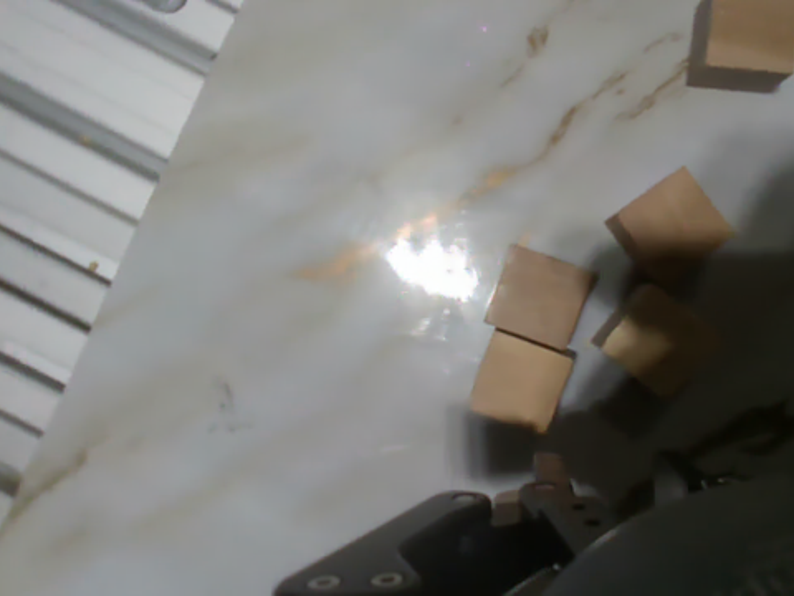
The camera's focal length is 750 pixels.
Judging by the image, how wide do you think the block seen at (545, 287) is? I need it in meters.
0.030 m
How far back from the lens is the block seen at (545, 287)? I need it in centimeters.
26.0 cm
